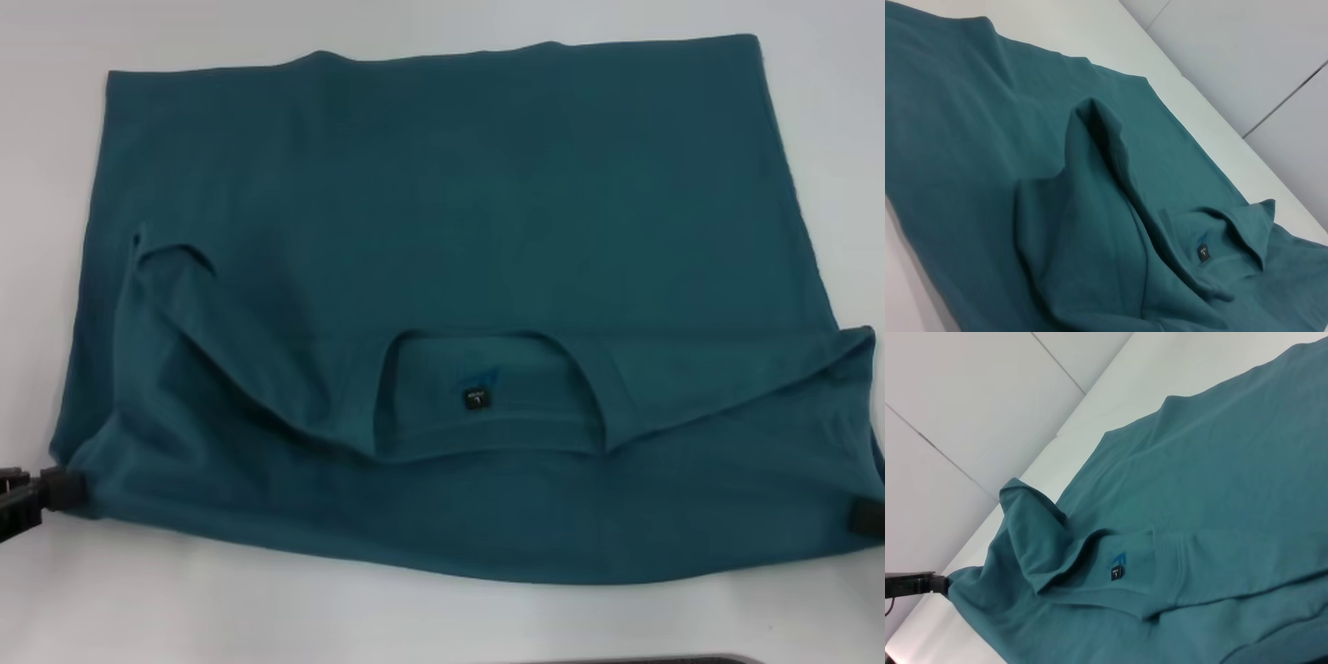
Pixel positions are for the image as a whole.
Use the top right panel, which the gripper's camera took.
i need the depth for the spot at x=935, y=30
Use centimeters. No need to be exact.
About 38 centimeters.

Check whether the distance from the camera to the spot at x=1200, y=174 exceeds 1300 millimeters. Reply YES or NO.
NO.

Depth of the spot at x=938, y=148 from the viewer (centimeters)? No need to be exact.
About 28 centimeters.

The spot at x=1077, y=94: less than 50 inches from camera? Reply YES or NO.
YES.

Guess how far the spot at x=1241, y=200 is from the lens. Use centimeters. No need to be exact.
About 62 centimeters.

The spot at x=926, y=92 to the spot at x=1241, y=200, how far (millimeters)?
About 461 millimeters.

